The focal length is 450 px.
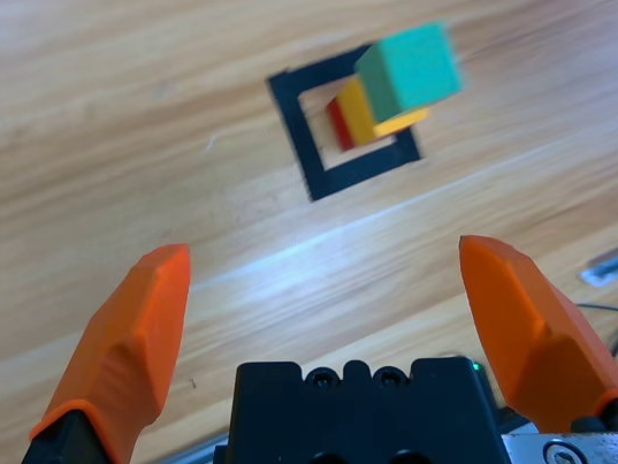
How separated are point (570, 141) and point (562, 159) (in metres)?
0.019

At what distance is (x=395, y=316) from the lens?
37.6cm

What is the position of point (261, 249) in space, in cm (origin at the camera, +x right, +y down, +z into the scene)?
(-3.7, 1.3, 35.1)

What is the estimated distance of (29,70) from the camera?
314 mm

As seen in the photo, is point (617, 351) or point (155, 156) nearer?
point (155, 156)

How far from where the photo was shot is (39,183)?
1.040 feet

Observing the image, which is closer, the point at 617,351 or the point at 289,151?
the point at 289,151

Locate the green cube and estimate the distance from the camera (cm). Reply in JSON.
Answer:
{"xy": [409, 67], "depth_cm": 24.7}

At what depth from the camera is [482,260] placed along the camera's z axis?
122 millimetres

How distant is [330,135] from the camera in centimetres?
36.1

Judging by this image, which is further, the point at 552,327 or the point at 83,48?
the point at 83,48

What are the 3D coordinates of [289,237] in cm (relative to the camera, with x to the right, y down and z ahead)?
(-1.5, 0.5, 35.6)

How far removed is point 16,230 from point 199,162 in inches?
5.43

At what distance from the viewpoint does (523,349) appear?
4.02 inches

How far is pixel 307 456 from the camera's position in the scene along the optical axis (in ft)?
0.209

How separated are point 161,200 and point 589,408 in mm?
303

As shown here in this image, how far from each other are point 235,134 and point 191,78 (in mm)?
52

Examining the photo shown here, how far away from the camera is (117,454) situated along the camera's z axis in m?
0.084
